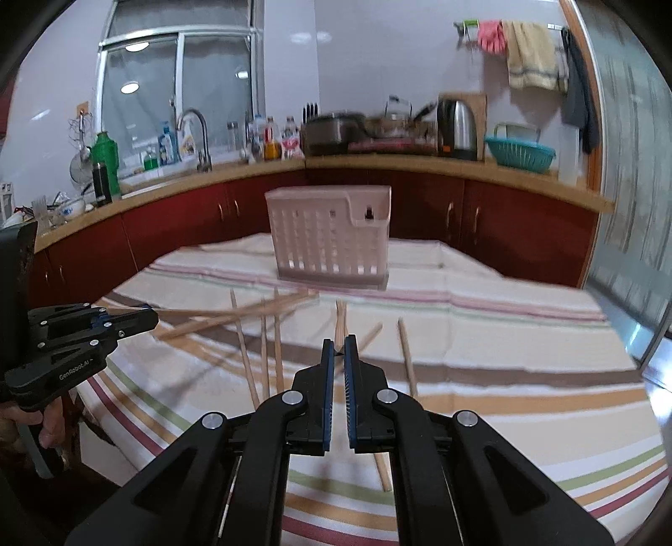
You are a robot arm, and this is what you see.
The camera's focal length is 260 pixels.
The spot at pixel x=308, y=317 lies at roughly 34.2 cm from the camera.
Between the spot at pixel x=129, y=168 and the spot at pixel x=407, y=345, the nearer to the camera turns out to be the spot at pixel x=407, y=345.
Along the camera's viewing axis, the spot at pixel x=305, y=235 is 37.8 cm out.
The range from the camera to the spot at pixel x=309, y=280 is 41.8 cm.
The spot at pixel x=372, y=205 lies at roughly 38.4 cm from the camera.
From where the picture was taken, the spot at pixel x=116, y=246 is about 63.4 cm away.
